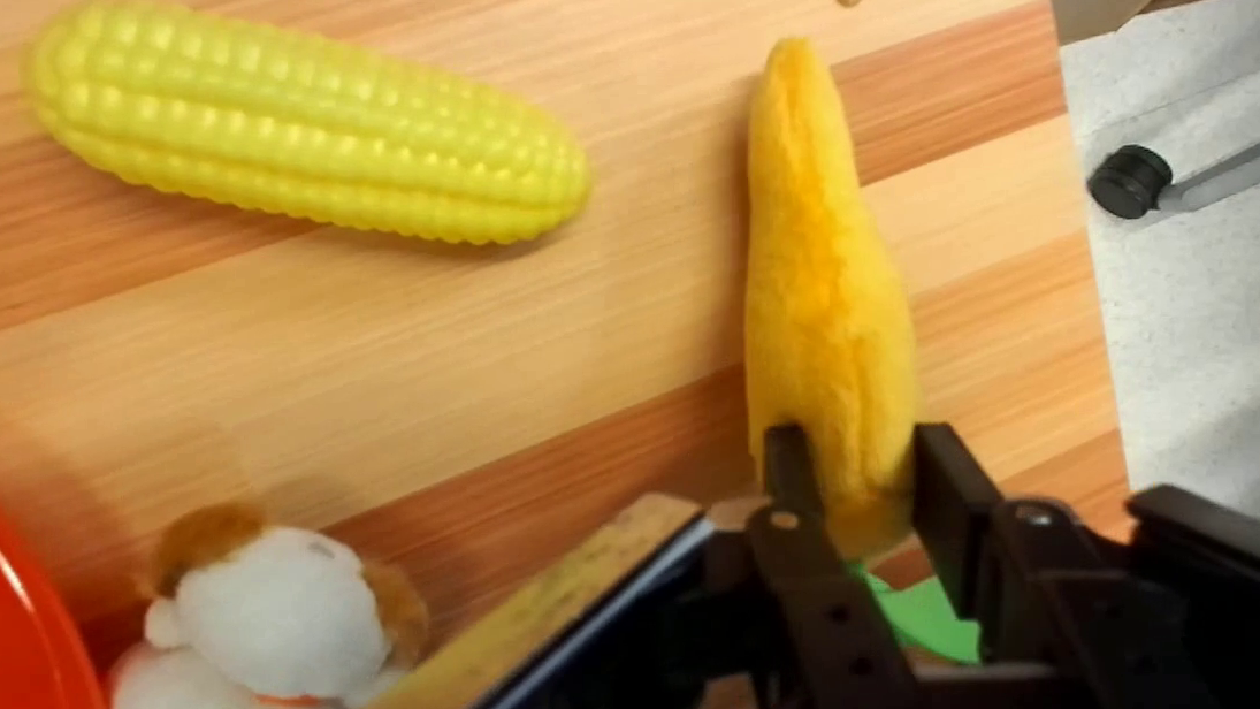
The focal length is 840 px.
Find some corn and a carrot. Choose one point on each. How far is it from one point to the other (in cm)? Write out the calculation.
Corn: pixel (304, 124), depth ≈ 14.1 cm
Carrot: pixel (827, 286), depth ≈ 16.2 cm
Gap across the image ≈ 9.3 cm
Depth gap = 16.2 - 14.1 = 2.1 cm
Total distance = √(gap across the image² + depth gap²) = √(9.3² + 2.1²) = 9.5 cm
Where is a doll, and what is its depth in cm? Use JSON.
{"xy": [282, 607], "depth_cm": 15.3}
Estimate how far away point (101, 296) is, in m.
0.162
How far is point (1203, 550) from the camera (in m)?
0.119
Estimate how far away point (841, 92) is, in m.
0.196
